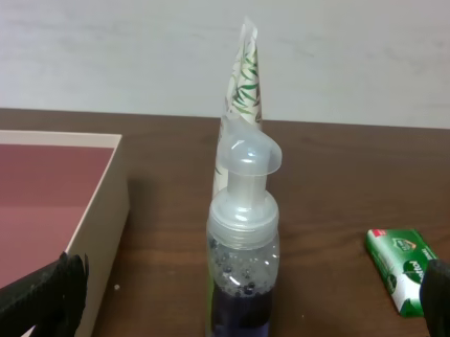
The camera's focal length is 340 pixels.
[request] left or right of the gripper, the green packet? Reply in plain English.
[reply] Right.
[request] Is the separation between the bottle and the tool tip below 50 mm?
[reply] No.
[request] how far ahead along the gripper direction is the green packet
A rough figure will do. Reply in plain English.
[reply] The green packet is 183 mm ahead.
